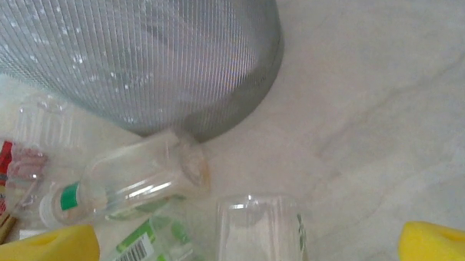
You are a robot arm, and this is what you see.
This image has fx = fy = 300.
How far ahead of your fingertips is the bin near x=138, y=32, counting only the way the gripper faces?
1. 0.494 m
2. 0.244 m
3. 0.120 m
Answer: 3
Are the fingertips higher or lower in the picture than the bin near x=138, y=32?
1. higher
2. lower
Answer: 2
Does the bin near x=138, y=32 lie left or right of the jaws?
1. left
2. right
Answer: 1
